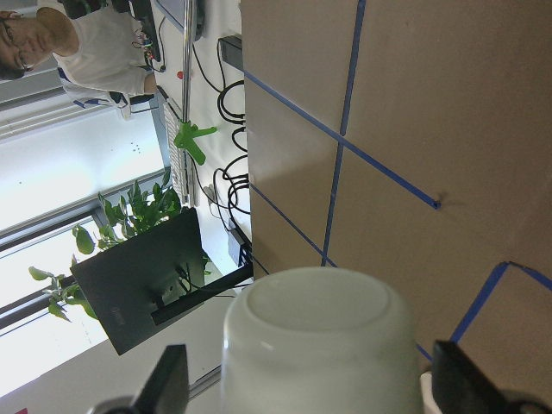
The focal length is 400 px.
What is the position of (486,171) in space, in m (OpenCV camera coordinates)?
(0.194, -0.033, 0.374)

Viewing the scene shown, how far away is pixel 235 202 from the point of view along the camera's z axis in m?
1.050

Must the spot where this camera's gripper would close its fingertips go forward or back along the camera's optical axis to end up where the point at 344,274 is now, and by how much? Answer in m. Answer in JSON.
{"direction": "back", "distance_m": 0.026}

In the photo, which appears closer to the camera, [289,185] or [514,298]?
[514,298]

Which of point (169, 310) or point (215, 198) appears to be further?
point (215, 198)

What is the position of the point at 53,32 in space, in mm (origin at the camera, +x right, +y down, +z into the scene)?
(-725, -566, 1291)

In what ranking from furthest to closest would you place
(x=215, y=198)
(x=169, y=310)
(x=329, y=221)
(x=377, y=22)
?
(x=215, y=198) > (x=169, y=310) > (x=329, y=221) > (x=377, y=22)

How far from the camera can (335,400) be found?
11.4 centimetres

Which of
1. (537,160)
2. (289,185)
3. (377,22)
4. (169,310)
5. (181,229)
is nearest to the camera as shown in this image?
(537,160)

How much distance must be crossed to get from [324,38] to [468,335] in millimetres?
397

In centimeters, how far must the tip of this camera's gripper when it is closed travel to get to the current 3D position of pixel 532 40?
29.0

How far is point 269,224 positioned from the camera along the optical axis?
32.87 inches

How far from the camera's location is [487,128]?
0.355 m

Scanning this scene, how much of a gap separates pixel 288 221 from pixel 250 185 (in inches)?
4.95

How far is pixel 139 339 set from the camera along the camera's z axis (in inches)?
47.33

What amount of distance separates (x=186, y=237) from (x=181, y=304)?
0.700ft

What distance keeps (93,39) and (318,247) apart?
1.157 meters

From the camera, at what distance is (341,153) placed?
0.542 m

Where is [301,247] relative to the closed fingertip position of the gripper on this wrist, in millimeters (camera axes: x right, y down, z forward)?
(33, 18, 597)

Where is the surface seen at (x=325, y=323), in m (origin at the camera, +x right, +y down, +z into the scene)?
(0.014, 0.035, 0.119)

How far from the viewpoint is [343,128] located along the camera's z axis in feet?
1.691

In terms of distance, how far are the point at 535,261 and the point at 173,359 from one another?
363 millimetres

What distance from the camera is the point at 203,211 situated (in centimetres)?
141.7

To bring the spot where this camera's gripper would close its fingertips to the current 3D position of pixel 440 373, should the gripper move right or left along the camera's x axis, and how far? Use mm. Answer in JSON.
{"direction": "right", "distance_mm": 44}

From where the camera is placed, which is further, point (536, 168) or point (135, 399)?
point (536, 168)

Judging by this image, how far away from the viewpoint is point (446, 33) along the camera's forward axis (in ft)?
1.151

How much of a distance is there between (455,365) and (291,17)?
483mm
